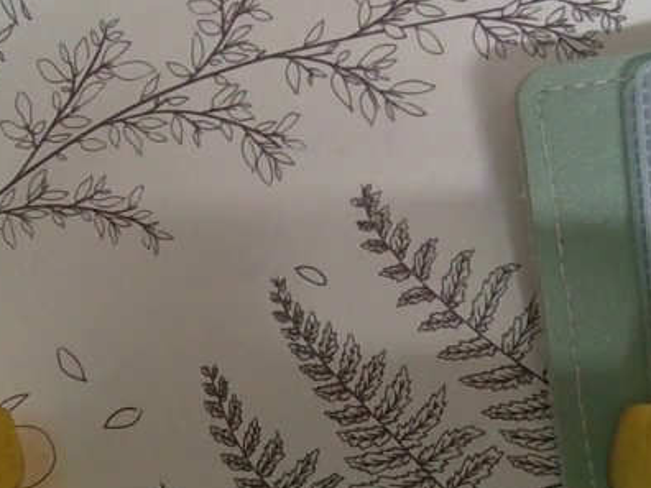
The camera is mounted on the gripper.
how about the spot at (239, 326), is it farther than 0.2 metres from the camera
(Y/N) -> N
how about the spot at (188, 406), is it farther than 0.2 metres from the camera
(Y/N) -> N
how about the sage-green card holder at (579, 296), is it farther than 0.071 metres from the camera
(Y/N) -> Y
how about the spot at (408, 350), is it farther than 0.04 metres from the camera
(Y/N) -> Y
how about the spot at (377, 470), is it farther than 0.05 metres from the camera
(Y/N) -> Y
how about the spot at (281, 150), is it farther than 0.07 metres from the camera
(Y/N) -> Y
